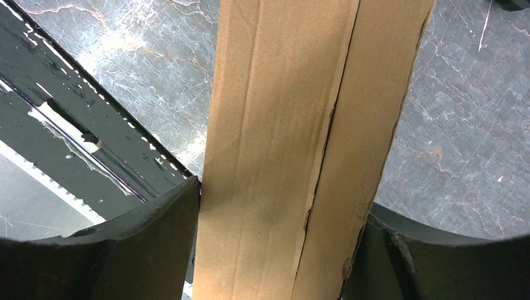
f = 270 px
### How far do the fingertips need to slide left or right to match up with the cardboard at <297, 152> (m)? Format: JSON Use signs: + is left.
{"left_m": -0.018}

